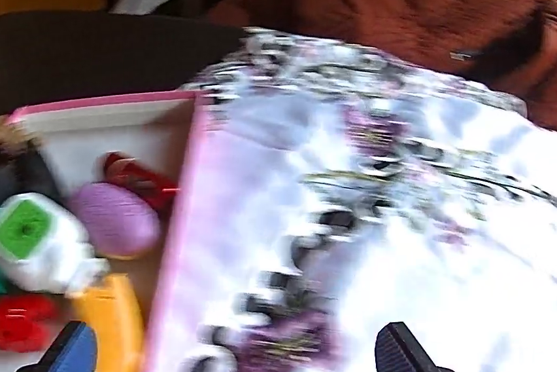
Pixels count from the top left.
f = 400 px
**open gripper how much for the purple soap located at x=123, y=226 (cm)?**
Just about 3.9 cm.

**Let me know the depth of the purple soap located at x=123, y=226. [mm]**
Roughly 230 mm from the viewpoint.

